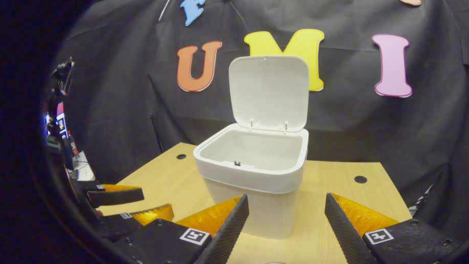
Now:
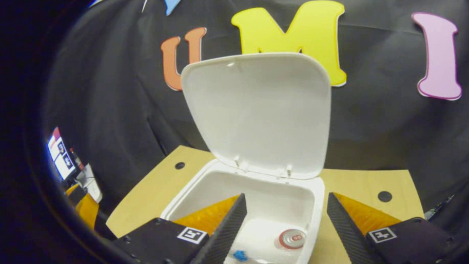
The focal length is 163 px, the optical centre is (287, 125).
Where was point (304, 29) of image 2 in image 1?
[296, 50]
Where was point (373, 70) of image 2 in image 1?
[342, 78]
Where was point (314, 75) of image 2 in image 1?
[301, 67]
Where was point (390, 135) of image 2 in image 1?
[358, 127]
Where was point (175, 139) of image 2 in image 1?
[176, 137]
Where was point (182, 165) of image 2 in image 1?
[183, 156]
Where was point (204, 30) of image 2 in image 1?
[220, 43]
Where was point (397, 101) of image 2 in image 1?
[361, 100]
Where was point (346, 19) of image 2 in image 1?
[325, 43]
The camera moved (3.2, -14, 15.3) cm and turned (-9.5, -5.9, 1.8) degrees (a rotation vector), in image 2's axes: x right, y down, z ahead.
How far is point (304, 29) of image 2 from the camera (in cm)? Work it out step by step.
Match in image 1: (296, 50)
Lens distortion: too large to triangulate
Depth by eye ≈ 37.2 cm
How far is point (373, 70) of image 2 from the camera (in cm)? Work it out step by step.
Match in image 1: (342, 78)
Lens distortion: too large to triangulate
Depth by eye ≈ 36.8 cm
